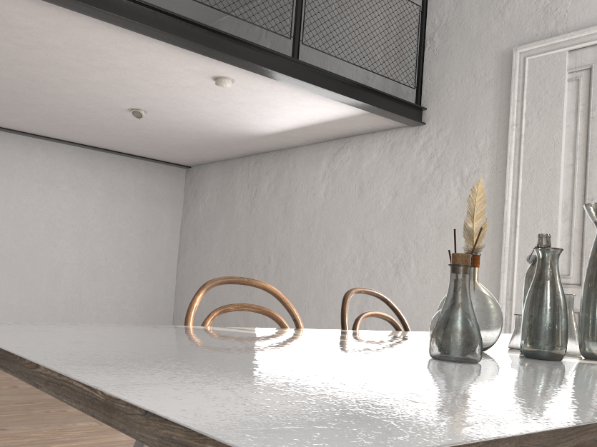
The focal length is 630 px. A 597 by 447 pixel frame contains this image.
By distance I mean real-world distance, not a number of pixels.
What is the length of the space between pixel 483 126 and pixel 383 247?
1.41 metres

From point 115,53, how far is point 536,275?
381 centimetres

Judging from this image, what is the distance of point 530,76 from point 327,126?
1870mm

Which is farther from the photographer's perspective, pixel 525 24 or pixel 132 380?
pixel 525 24

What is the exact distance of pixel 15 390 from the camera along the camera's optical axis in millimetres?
4486

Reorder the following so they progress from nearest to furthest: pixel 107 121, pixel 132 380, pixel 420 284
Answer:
1. pixel 132 380
2. pixel 420 284
3. pixel 107 121

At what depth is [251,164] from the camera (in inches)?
304

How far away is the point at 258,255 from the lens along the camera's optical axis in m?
7.38

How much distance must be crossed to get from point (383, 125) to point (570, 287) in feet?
7.34

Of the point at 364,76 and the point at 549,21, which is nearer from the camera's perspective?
the point at 549,21

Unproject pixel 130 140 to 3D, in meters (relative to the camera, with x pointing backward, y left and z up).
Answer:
(-7.34, 1.95, 0.97)

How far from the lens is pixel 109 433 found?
138 inches

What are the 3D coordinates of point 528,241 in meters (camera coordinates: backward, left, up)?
(-4.86, -1.74, -0.14)

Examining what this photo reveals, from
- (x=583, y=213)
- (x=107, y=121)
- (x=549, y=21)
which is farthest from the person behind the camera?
(x=107, y=121)

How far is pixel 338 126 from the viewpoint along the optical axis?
609 centimetres

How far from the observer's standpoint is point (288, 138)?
6690 mm

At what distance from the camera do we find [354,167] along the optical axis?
637 centimetres

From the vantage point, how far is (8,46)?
178 inches

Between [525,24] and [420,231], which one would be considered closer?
[525,24]

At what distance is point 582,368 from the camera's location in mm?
1309

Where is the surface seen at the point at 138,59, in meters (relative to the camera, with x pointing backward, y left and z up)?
(-4.61, 1.16, 1.19)

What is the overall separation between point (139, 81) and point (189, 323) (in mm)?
3791

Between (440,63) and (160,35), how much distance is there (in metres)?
2.70
